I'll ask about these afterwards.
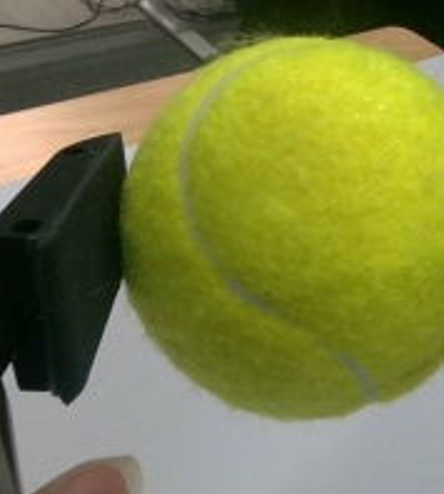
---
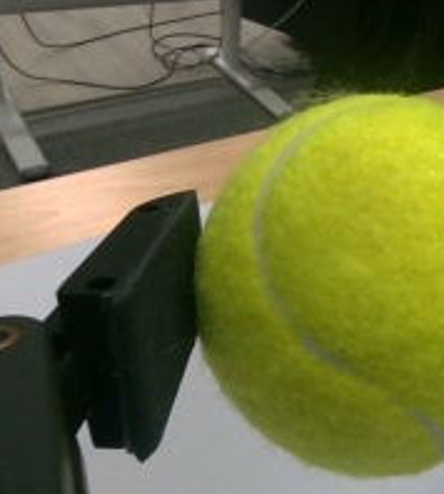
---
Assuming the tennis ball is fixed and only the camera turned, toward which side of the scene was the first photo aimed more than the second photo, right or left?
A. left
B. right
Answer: B.
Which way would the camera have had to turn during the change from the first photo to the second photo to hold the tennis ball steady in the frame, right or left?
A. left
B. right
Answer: B.
